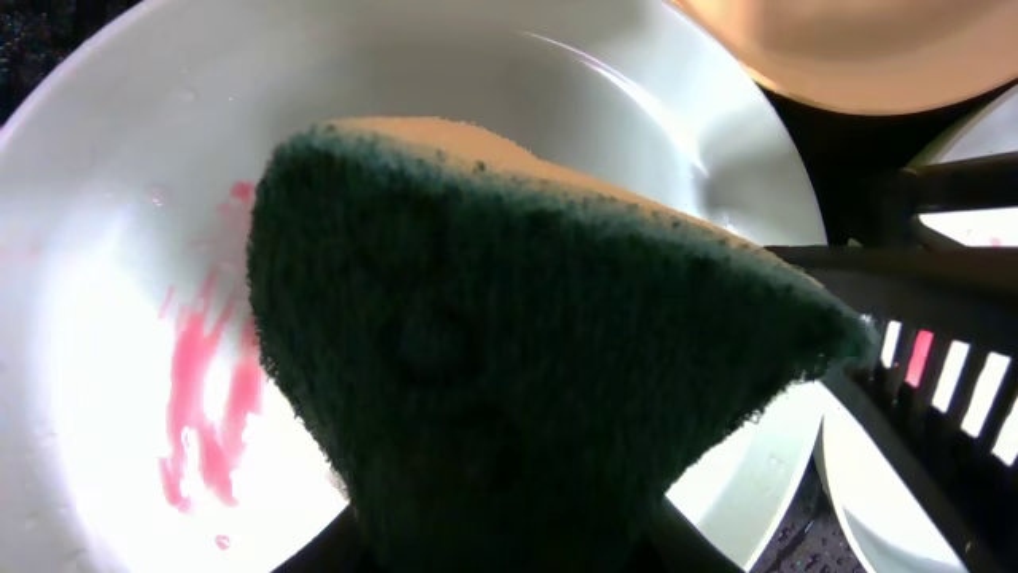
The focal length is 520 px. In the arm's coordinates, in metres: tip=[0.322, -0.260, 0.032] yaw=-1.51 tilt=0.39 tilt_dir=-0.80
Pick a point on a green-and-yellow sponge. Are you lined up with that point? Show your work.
Green-and-yellow sponge: pixel (509, 350)
Where the gripper would land: (466, 393)
Gap right in the picture ≈ -0.011 m (as if seen from straight overhead; perspective puts the point's pixel right of the landing spot)
Gap up in the picture ≈ 0.036 m
Picture right, in the arm's axes = (cos(yaw), sin(yaw)) = (cos(-1.51), sin(-1.51)) = (0.061, -0.998)
Picture up, in the arm's axes = (-sin(yaw), cos(yaw)) = (0.998, 0.061)
Move = gap right × picture right + gap up × picture up = -0.011 × (0.061, -0.998) + 0.036 × (0.998, 0.061) = (0.035, 0.013) m
New position = tip + move = (0.322, -0.260) + (0.035, 0.013) = (0.357, -0.247) m
Distance to move = √(0.035² + 0.013²) = 0.037 m
Lined up (within 0.02 m)? 0.037 ≥ 0.02, so no
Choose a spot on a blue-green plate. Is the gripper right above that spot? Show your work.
Blue-green plate: pixel (112, 319)
Where the gripper would land: (466, 393)
Gap right in the picture ≈ -0.074 m
Gap up in the picture ≈ 0.025 m
Picture right, in the arm's axes = (cos(yaw), sin(yaw)) = (cos(-1.51), sin(-1.51)) = (0.061, -0.998)
Picture up, in the arm's axes = (-sin(yaw), cos(yaw)) = (0.998, 0.061)
Move = gap right × picture right + gap up × picture up = -0.074 × (0.061, -0.998) + 0.025 × (0.998, 0.061) = (0.020, 0.075) m
New position = tip + move = (0.322, -0.260) + (0.020, 0.075) = (0.342, -0.185) m
Distance to move = √(0.020² + 0.075²) = 0.078 m
Lined up (within 0.02 m)? 0.078 ≥ 0.02, so no
